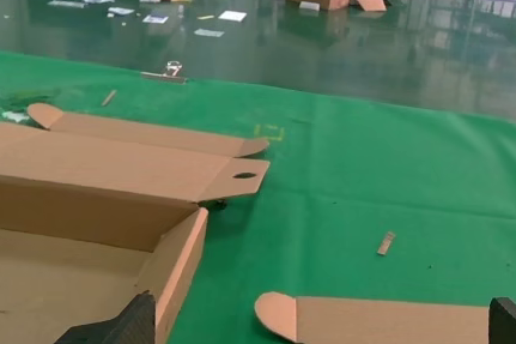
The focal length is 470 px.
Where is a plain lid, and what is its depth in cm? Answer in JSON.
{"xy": [89, 125], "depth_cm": 58.8}
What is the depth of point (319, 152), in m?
0.594
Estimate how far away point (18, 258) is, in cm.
38.1
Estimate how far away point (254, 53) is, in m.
3.144
